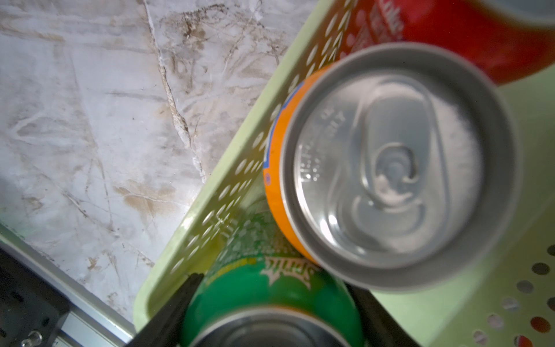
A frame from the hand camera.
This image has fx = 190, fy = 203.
Q: What distance separates the spot at pixel (x=289, y=134) from the green can at (x=264, y=291)? Give it in centimetres. No need to be exact. Just the number.
A: 4
Q: So how far away from us is the green can at (x=264, y=291) in this picture? Give it in centimetres. No need to be exact. Just the number.
A: 6
Q: I want to know how far the spot at pixel (x=70, y=248) is from the camera. Give it in centimetres. No need to be exact. Just the number.
A: 19
Q: Can you tell how far the spot at pixel (x=107, y=109) is from the camera? Give it in centimetres. No need to be exact. Just the number.
A: 17
Q: Please tell me the depth of the spot at pixel (x=416, y=304) as seen from the camera. Give it in centimetres. No need to be exact. Just the number.
A: 16
Q: Compute the depth of the spot at pixel (x=220, y=31) in camera coordinates. Give it in centimetres. No need to be exact. Just the number.
A: 16
